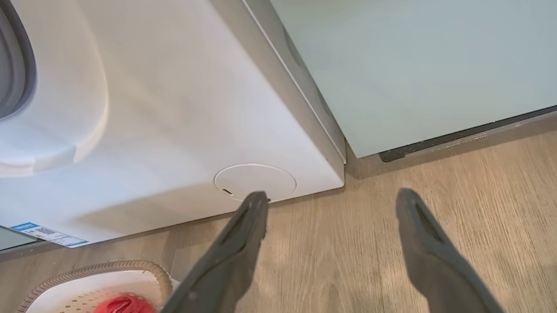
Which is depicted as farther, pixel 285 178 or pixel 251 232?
pixel 285 178

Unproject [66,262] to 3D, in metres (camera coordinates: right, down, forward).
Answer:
(-0.445, 0.225, 0.741)

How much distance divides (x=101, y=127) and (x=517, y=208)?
19.16 inches

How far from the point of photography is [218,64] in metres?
0.28

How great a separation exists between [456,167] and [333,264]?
0.22 metres

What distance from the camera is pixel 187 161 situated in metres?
0.41

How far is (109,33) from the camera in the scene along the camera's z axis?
0.26 meters

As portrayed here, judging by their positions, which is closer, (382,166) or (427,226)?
(427,226)

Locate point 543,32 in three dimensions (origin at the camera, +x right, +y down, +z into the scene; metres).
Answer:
(0.226, -0.107, 0.233)

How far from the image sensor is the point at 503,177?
0.37 meters

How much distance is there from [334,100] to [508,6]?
0.17 metres

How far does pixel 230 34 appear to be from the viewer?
9.92 inches

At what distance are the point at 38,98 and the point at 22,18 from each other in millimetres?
103

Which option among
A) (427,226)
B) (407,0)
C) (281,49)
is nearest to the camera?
(427,226)

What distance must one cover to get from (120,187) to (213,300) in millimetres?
451

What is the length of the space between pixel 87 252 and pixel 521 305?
772 mm

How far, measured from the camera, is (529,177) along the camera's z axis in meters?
0.36

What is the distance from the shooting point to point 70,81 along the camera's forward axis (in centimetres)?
32.9

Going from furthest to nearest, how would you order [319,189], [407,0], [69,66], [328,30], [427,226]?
[319,189], [69,66], [328,30], [407,0], [427,226]

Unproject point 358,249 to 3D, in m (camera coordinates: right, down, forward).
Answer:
(0.109, 0.127, 0.421)

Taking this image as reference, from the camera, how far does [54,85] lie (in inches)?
13.35

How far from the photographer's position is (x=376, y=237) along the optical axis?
416 millimetres

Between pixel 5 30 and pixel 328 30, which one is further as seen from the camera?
pixel 5 30
